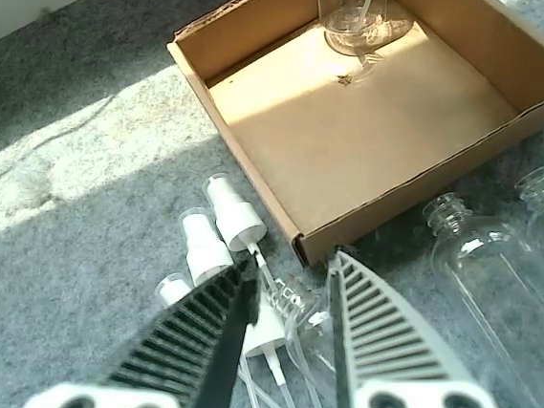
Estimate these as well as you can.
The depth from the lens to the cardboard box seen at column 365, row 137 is 0.247 m.
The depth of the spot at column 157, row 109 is 0.291 m.
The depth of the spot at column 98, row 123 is 0.297 m.
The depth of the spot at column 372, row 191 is 0.232 m.
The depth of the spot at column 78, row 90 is 0.314 m.
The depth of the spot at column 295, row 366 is 0.206 m.
